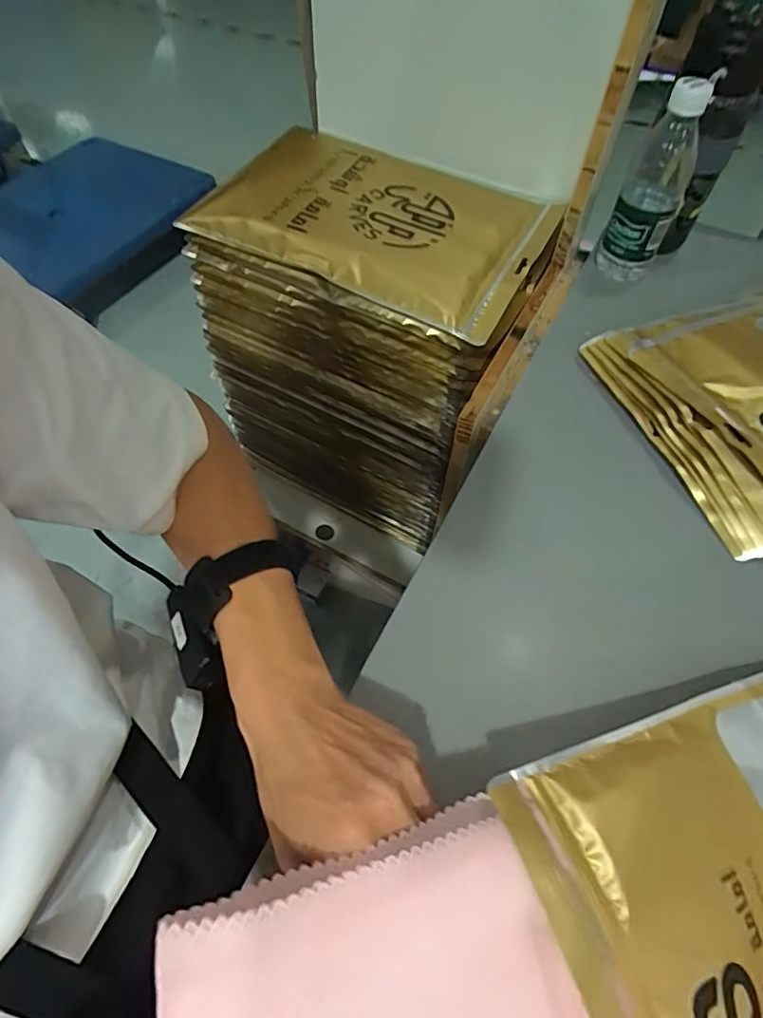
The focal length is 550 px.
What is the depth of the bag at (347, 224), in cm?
59.4
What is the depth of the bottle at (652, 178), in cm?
55.0
